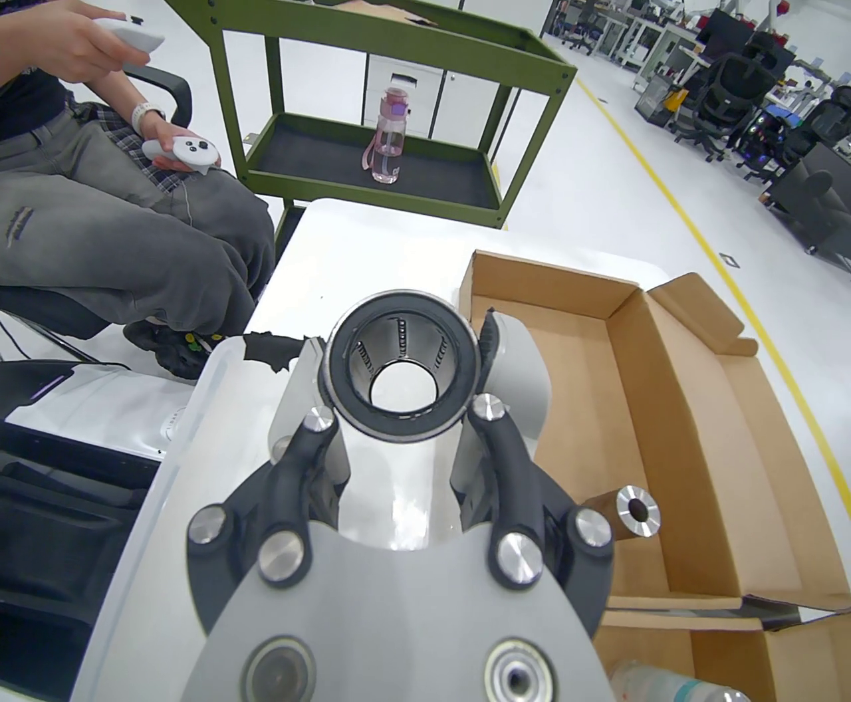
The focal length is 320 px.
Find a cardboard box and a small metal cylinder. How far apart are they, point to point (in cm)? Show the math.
Cardboard box: pixel (663, 401), depth ≈ 31.7 cm
Small metal cylinder: pixel (630, 510), depth ≈ 25.6 cm
Difference across the image ≈ 11.0 cm
Depth difference = 31.7 − 25.6 = 6.1 cm
Distance = √(difference across the image² + depth difference²) = √(11.0² + 6.1²) = 12.6 cm
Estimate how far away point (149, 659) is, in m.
0.189
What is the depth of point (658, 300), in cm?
38.3
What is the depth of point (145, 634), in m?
0.197
